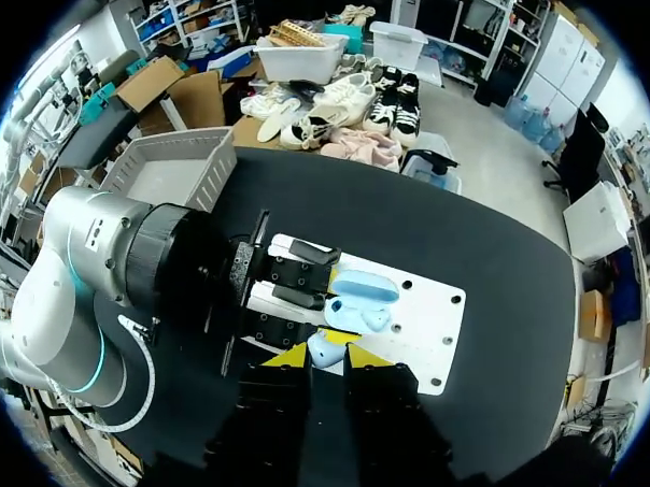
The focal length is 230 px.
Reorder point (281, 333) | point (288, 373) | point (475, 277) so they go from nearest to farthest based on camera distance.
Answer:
1. point (288, 373)
2. point (281, 333)
3. point (475, 277)

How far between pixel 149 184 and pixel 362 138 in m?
0.610

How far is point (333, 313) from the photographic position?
0.498 ft

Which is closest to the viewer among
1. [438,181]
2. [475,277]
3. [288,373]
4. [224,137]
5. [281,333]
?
[288,373]

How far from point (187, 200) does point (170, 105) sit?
123.6 centimetres

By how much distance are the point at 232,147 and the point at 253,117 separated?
0.594m

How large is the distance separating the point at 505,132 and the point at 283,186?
259.0 centimetres

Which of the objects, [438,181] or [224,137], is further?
[438,181]

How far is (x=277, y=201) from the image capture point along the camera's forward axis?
363 millimetres

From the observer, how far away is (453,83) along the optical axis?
198.2cm

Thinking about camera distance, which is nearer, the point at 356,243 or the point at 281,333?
the point at 281,333

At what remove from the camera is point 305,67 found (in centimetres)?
83.3

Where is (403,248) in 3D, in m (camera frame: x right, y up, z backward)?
(0.116, -0.007, -0.324)

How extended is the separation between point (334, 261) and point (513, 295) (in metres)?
0.323

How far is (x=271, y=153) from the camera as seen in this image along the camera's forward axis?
0.411m

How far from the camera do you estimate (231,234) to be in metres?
0.341

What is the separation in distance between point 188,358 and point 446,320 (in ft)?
1.252

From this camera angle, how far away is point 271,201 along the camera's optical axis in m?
0.364

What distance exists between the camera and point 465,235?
13.03 inches

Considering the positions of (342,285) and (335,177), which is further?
(335,177)

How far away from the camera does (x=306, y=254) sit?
0.955ft

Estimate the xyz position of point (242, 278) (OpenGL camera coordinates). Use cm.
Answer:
(-5.9, -2.5, -15.4)

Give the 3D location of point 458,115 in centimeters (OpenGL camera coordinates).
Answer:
(128.7, 128.0, -167.5)
